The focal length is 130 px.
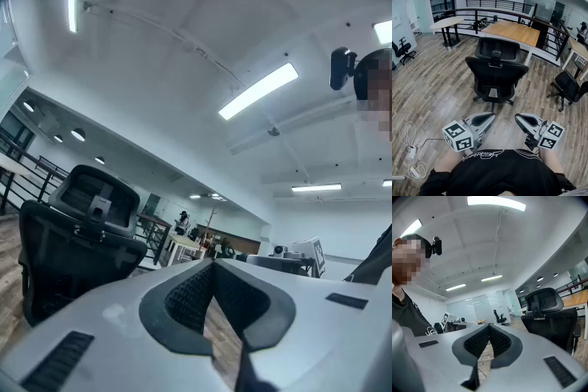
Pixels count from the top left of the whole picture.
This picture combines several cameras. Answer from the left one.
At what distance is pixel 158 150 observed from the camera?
2.551 m

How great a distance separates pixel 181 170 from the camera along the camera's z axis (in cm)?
275.4

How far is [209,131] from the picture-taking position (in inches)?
123.99

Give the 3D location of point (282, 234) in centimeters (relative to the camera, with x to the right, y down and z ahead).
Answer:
(289.2, 133.2, 364.2)

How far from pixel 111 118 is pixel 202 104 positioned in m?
1.944

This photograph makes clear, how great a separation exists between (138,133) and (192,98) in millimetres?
1382

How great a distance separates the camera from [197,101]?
2.474 m

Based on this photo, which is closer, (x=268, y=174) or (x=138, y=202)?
(x=138, y=202)

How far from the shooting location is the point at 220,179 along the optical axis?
3.255 metres

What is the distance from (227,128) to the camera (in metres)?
2.849

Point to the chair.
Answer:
(76, 243)

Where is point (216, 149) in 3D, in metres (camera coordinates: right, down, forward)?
(0.555, -1.258, 3.281)

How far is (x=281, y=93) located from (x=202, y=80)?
1.483 metres

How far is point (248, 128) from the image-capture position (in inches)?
101.81

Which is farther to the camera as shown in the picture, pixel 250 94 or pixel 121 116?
pixel 121 116

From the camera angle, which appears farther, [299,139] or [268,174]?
[268,174]

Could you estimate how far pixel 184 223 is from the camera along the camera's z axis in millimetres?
4964

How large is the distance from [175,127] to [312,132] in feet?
9.683
